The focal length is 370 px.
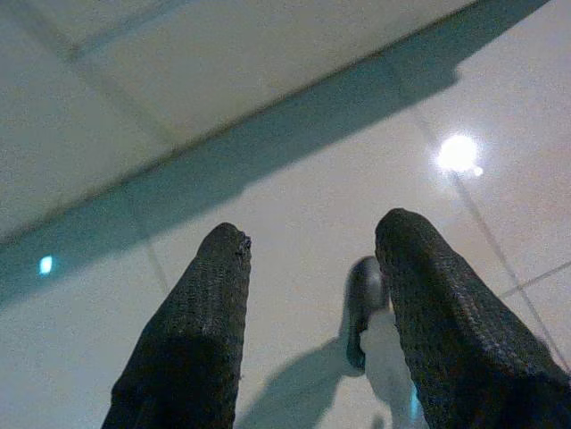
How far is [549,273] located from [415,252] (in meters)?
0.691

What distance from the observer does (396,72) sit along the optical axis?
69.8cm

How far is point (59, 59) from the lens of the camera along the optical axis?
386mm

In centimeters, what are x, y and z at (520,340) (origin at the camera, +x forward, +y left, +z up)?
(6.0, -3.9, -2.1)

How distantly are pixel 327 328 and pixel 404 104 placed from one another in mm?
439

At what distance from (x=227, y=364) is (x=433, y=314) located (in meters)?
0.040

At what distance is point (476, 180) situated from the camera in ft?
2.159

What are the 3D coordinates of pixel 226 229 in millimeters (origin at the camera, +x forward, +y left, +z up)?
(95, 16, -4)

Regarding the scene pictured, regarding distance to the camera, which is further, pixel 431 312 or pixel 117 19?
pixel 117 19

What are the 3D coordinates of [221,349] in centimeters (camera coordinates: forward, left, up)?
(6.5, 1.2, -2.4)

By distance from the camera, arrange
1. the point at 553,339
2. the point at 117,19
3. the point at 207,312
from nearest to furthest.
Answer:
the point at 207,312 → the point at 117,19 → the point at 553,339

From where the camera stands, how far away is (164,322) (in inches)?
2.58

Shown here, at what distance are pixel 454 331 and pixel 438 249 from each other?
1.8cm

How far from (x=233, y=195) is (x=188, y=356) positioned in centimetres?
63.7

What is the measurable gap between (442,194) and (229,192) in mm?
392

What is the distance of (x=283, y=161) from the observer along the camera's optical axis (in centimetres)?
69.1

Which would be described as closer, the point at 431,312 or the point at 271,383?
the point at 431,312

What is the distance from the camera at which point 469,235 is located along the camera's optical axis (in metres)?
0.644

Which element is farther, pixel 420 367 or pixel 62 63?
pixel 62 63

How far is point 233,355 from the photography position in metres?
0.072

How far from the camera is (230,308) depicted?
0.240ft

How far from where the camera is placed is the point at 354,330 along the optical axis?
0.592 metres

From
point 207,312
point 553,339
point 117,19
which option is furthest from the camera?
point 553,339
